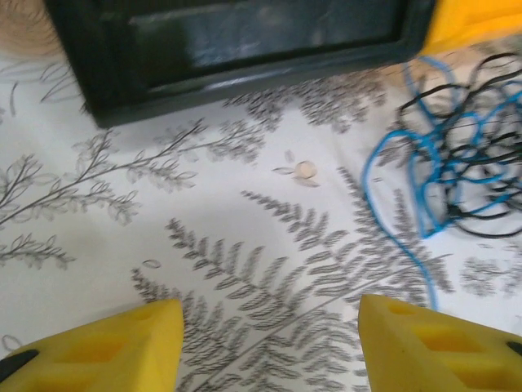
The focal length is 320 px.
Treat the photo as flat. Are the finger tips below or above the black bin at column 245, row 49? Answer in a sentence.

The finger tips appear below the black bin at column 245, row 49 in the photo.

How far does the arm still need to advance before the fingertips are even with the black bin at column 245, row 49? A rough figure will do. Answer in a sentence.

The remaining forward travel before the fingers are even with the black bin at column 245, row 49 is 0.03 m.

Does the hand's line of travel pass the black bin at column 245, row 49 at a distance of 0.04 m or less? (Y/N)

N

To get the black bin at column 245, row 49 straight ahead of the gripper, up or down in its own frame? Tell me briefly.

The gripper should go up.

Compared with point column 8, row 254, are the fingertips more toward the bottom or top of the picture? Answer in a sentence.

The fingertips are nearer the bottom of the picture than point column 8, row 254.

